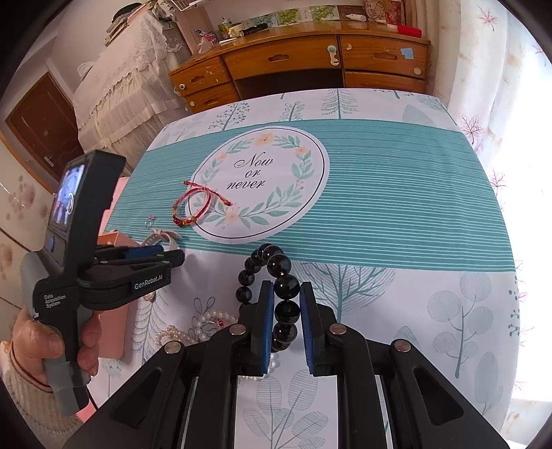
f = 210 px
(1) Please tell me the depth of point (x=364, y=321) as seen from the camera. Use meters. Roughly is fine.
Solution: 0.17 m
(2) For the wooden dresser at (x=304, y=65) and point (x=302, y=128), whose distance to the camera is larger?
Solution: the wooden dresser at (x=304, y=65)
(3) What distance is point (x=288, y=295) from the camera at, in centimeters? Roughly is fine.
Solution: 11 cm
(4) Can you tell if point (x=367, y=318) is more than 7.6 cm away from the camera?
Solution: yes
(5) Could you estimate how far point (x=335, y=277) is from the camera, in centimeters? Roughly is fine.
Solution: 19 cm
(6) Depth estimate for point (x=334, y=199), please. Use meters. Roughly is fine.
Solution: 0.23 m
